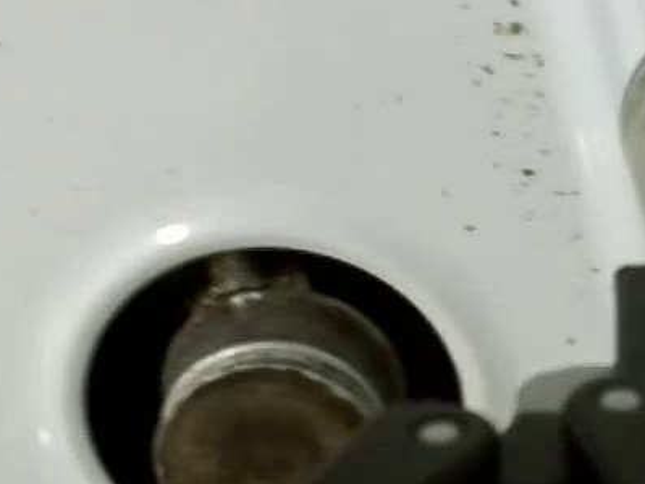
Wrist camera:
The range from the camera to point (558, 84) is 0.289 meters.
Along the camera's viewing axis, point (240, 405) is 0.318 meters out.
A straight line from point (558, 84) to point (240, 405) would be 0.115 meters long.
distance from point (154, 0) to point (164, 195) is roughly 0.050 meters
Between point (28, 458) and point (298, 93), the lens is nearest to point (298, 93).
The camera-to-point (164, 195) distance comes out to 0.318 meters.
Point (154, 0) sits 0.297 meters from the camera.
